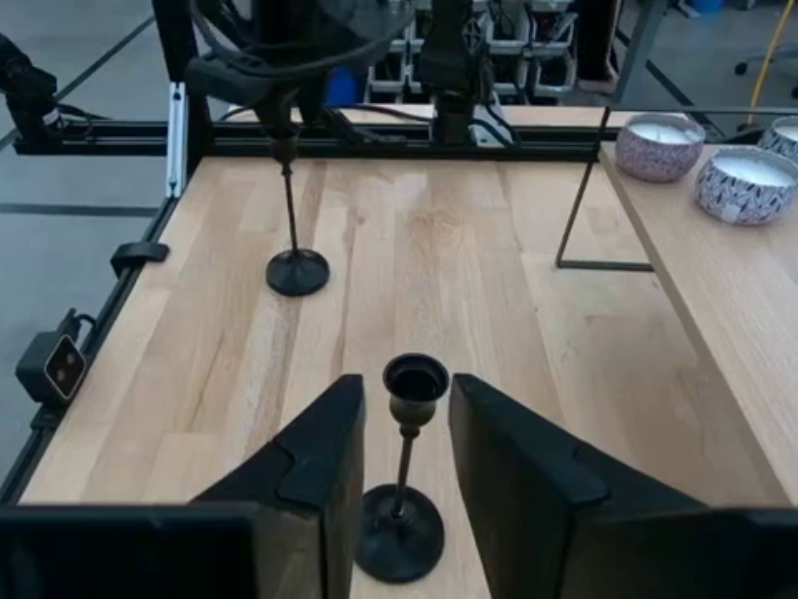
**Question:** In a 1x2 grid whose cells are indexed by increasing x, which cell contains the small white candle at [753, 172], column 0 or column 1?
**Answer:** column 1

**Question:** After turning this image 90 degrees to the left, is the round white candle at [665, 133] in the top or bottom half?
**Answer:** top

